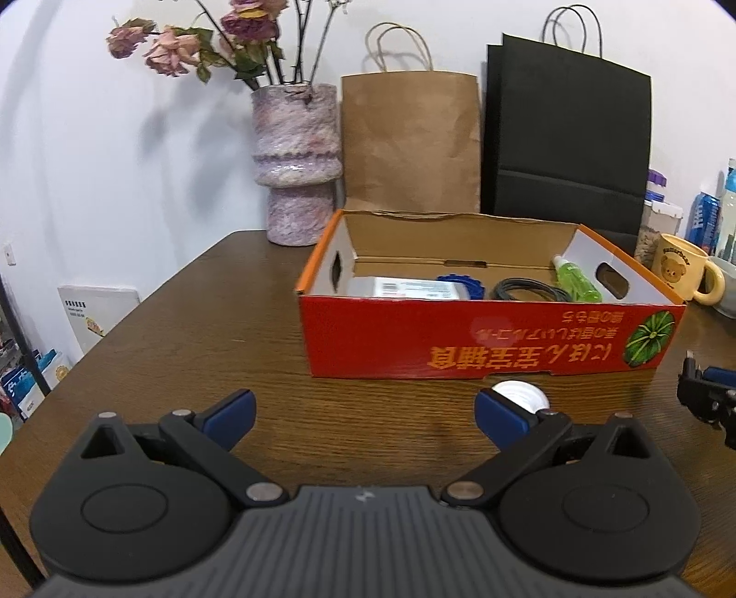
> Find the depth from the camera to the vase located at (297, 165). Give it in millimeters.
430 mm
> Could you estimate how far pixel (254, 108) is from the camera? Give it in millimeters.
409 mm
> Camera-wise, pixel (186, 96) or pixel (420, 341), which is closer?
pixel (420, 341)
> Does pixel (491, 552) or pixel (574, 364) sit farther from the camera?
pixel (574, 364)
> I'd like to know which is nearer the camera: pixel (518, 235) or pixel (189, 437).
pixel (189, 437)
